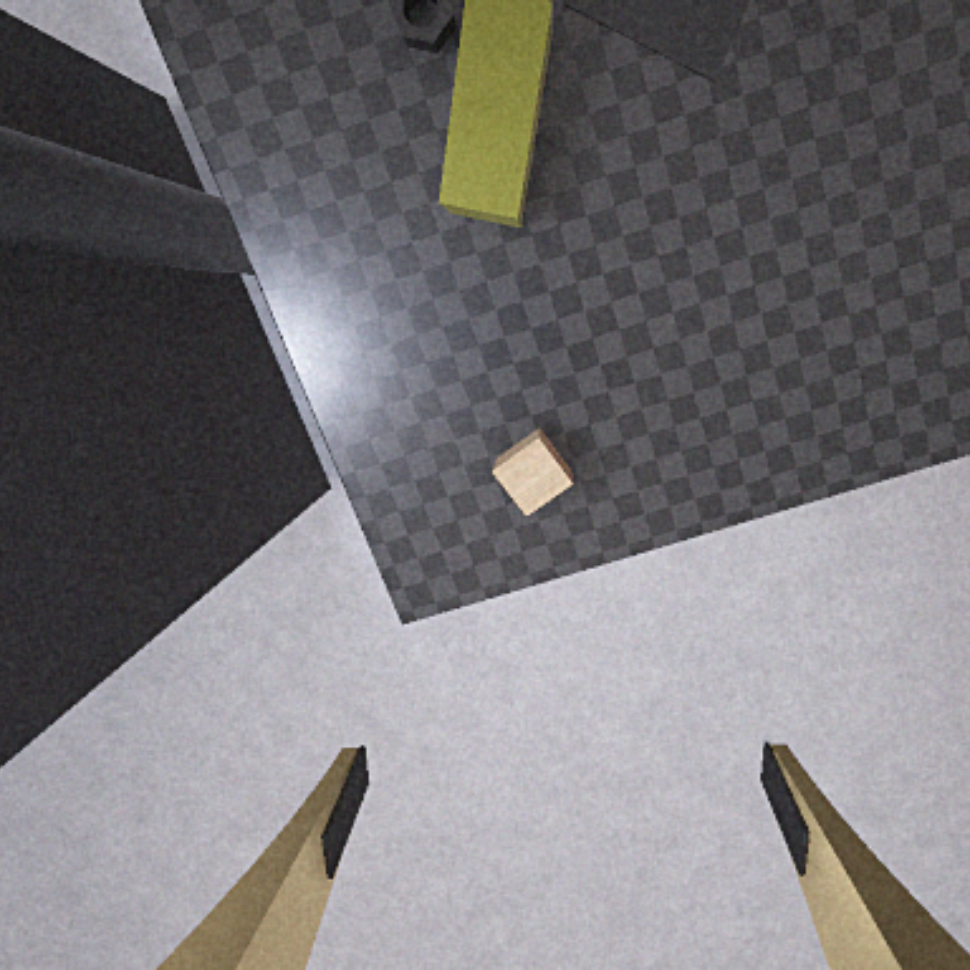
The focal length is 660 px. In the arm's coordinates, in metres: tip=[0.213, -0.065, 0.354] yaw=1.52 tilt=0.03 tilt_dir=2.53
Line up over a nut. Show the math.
Nut: at (430, 34)
Where the gripper would land: (554, 470)
Gap right in the picture ≈ -0.067 m
Gap up in the picture ≈ 0.256 m
Picture right, in the arm's axes = (cos(yaw), sin(yaw)) = (cos(1.52), sin(1.52)) = (0.051, 0.999)
Picture up, in the arm's axes = (-sin(yaw), cos(yaw)) = (-0.999, 0.051)
Move = gap right · picture right + gap up · picture up = -0.067 · (0.051, 0.999) + 0.256 · (-0.999, 0.051) = (-0.259, -0.054) m
Target = tip + move = (0.213, -0.065) + (-0.259, -0.054) = (-0.046, -0.119) m
Length of the move = √((-0.259)² + (-0.054)²) = 0.265 m
Lined up before the move (within 0.02 m)? 0.265 ≥ 0.02, so no
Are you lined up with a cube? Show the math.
Cube: at (531, 471)
Where the gripper would land: (554, 470)
Gap right in the picture ≈ -0.015 m
Gap up in the picture ≈ 0.000 m
Picture right, in the arm's axes = (cos(yaw), sin(yaw)) = (cos(1.52), sin(1.52)) = (0.051, 0.999)
Picture up, in the arm's axes = (-sin(yaw), cos(yaw)) = (-0.999, 0.051)
Move = gap right · picture right + gap up · picture up = -0.015 · (0.051, 0.999) + 0.000 · (-0.999, 0.051) = (-0.001, -0.015) m
Target = tip + move = (0.213, -0.065) + (-0.001, -0.015) = (0.212, -0.080) m
Length of the move = √((-0.001)² + (-0.015)²) = 0.015 m
Lined up (within 0.02 m)? 0.015 < 0.02, so yes
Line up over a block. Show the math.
Block: at (496, 107)
Where the gripper would land: (554, 470)
Gap right in the picture ≈ -0.029 m
Gap up in the picture ≈ 0.210 m
Picture right, in the arm's axes = (cos(yaw), sin(yaw)) = (cos(1.52), sin(1.52)) = (0.051, 0.999)
Picture up, in the arm's axes = (-sin(yaw), cos(yaw)) = (-0.999, 0.051)
Move = gap right · picture right + gap up · picture up = -0.029 · (0.051, 0.999) + 0.210 · (-0.999, 0.051) = (-0.211, -0.018) m
Target = tip + move = (0.213, -0.065) + (-0.211, -0.018) = (0.002, -0.083) m
Length of the move = √((-0.211)² + (-0.018)²) = 0.212 m
Lined up before the move (within 0.02 m)? 0.212 ≥ 0.02, so no
